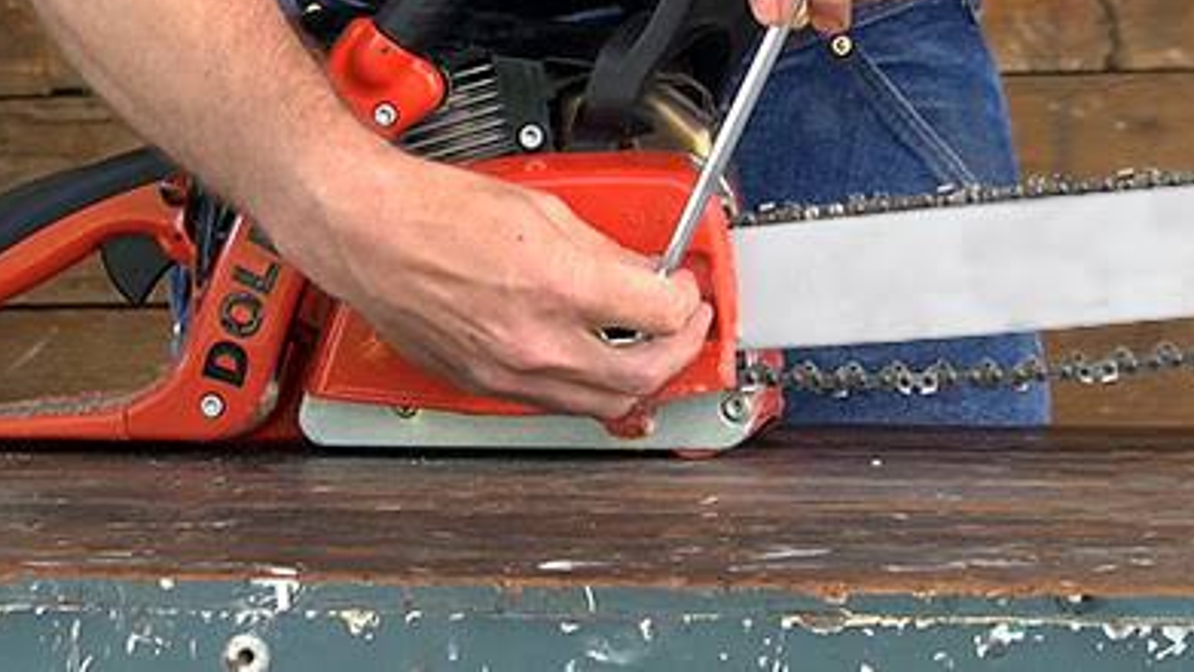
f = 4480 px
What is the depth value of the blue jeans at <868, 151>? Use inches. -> 89.0 inches
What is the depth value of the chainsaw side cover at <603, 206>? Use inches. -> 79.2 inches
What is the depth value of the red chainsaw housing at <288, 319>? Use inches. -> 83.5 inches
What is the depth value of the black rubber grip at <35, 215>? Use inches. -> 87.7 inches
